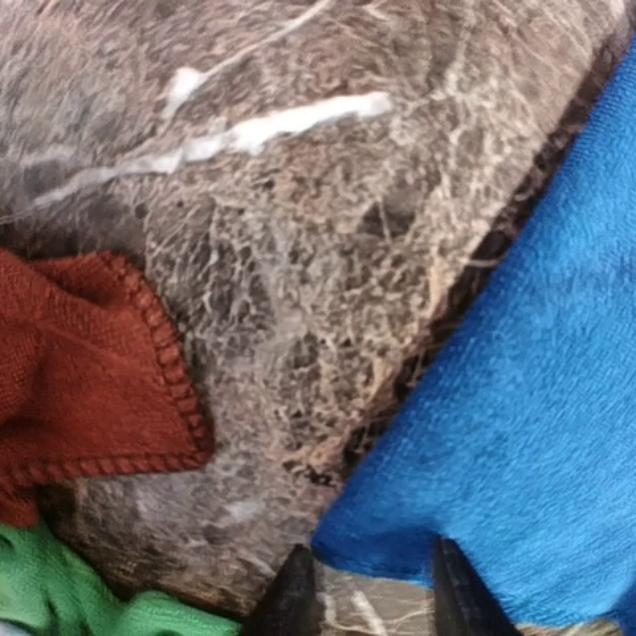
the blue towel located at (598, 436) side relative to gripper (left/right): right
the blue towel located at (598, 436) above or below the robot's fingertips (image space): above
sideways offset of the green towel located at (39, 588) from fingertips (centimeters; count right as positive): -9.9
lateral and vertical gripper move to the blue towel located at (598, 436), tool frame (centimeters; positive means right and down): 4.9, -2.7
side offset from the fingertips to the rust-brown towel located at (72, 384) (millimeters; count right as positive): -68
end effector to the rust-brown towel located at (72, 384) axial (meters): 0.010
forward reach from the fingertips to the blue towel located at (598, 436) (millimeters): 8
